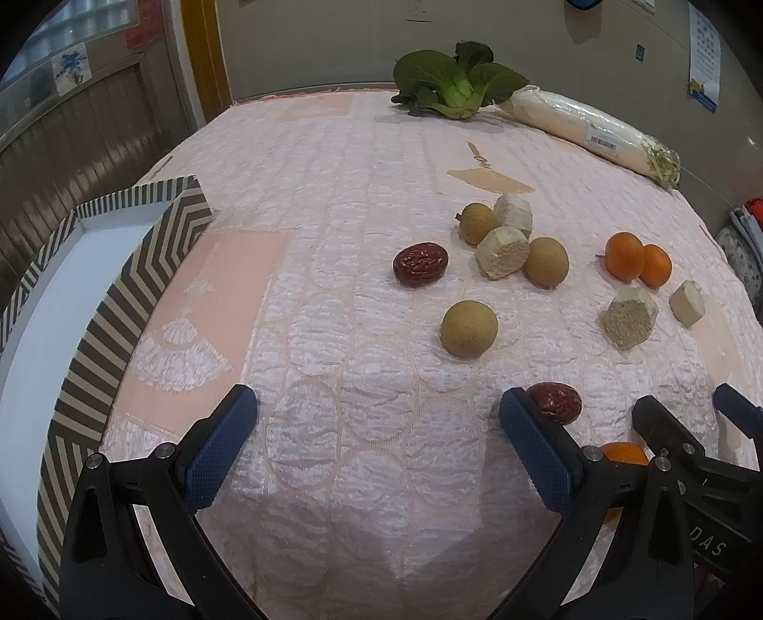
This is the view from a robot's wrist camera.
Q1. For my lab report, what is the width of the red date near (422, 263)?
A1. 0.8 in

Q2. how big is the red date near (422, 263) lengthwise
A2. 1.1 in

